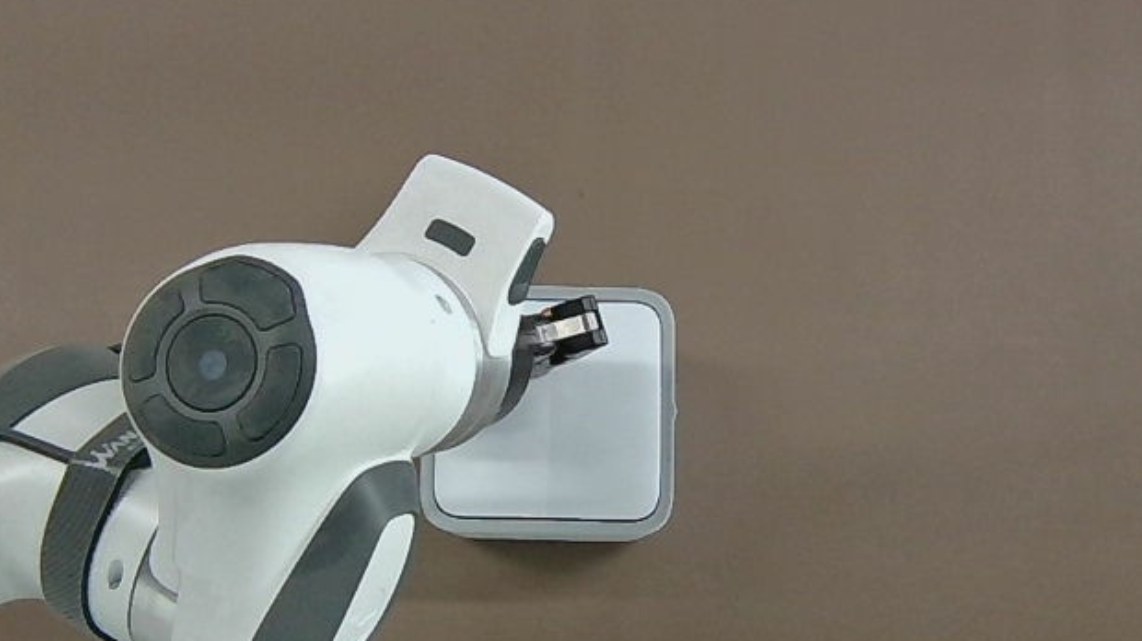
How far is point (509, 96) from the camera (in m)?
0.92
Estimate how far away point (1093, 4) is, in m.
0.93
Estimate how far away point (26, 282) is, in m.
0.89
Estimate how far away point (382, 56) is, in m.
0.92
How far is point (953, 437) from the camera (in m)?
0.89
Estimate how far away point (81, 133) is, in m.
0.90
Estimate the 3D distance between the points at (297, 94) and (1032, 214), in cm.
53.7
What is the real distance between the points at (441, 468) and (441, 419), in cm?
23.3
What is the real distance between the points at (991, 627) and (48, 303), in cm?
69.4
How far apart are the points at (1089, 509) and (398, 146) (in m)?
0.55
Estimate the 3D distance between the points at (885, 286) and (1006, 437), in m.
0.14
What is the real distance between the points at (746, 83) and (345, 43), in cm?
29.5
